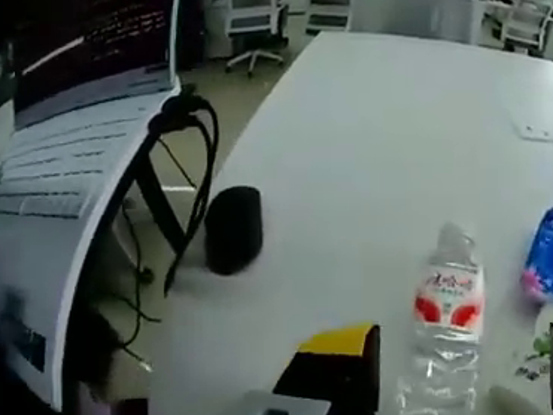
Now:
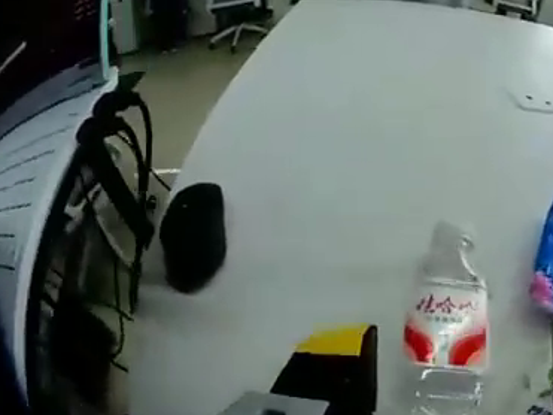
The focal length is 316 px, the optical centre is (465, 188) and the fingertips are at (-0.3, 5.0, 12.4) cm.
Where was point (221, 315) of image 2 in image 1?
[255, 294]
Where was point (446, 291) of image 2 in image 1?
[450, 270]
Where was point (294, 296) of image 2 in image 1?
[321, 280]
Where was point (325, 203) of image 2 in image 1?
[349, 208]
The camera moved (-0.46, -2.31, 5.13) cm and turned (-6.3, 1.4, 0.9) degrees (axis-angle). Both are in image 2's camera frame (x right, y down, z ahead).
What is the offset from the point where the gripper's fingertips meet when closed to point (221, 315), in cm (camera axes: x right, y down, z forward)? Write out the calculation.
In image 1: (255, 294)
Lens distortion: too large to triangulate
Estimated depth: about 16.2 cm
Right of the camera: about -17.6 cm
Down from the camera: about 9.2 cm
From the fingertips = (right, down, depth) - fingertips = (-17.6, 9.2, 16.2) - (-0.3, 5.0, 12.4) = (-17.3, 4.2, 3.8) cm
If I closed now, would that point be between the fingertips? no
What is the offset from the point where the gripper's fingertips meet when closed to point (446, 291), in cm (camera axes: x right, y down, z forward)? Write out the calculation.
In image 1: (450, 270)
Lens distortion: small
Without the rotation = (450, 270) rotated by (6.3, -1.4, -0.9) degrees = (444, 234)
Shift in y = 234 - 291 = -57 px
Pixels from centre = 234 - 188 = 46 px
Depth = (focal length * move down - pixels from centre * move ahead) / shift = (316 * (-2.31) - 46 * 5.13) / (-57) = (-729.96 - 235.98) / (-57) = -965.94 / (-57) = 16.9 cm
Right of the camera: about -1.1 cm
Down from the camera: about 5.8 cm
From the fingertips = (right, down, depth) - fingertips = (-1.1, 5.8, 16.9) - (-0.3, 5.0, 12.4) = (-0.8, 0.8, 4.5) cm
If I closed now, would that point be between the fingertips? no
